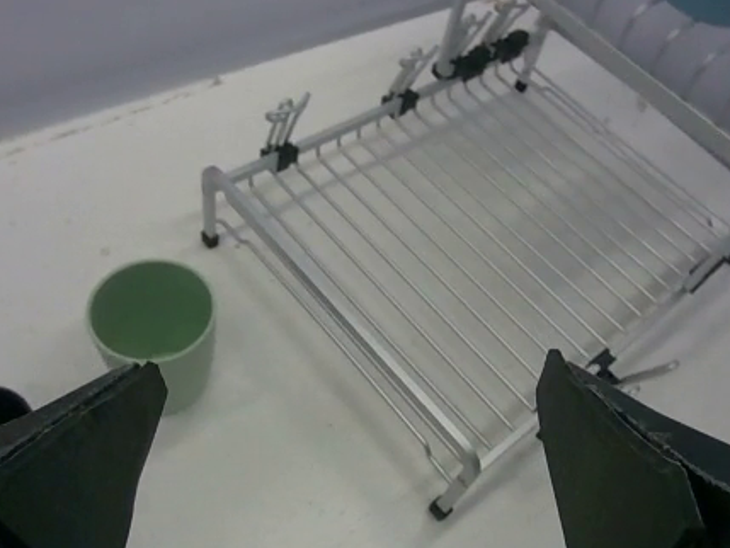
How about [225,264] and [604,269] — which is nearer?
[225,264]

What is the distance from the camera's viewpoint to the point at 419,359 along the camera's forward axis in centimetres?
54.1

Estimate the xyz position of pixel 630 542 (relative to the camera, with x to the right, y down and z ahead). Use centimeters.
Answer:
(4.0, 4.0, 9.6)

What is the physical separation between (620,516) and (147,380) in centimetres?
9.4

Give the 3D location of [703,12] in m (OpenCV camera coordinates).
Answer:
(0.228, -0.176, 0.445)

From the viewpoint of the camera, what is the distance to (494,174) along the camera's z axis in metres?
0.684

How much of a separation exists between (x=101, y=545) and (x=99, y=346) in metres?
0.300

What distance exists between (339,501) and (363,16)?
0.595m

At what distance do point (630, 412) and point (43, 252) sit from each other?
538 mm

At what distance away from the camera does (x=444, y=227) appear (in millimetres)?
631

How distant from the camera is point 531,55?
29.24 inches

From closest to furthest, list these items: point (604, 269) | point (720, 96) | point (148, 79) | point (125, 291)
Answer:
point (125, 291), point (604, 269), point (148, 79), point (720, 96)

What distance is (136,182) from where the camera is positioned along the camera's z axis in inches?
23.92

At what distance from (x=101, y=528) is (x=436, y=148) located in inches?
24.19

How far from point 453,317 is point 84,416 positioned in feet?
1.570

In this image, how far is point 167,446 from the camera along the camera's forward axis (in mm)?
468

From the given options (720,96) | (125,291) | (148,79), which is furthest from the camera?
(720,96)

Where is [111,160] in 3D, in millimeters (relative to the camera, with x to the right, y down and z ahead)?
(-233, -104, 618)

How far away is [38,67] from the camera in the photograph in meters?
0.624

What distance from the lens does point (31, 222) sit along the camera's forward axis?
1.853ft

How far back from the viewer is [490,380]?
0.541 m

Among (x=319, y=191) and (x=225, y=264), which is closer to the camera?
(x=225, y=264)

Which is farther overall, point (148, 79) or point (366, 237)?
point (148, 79)
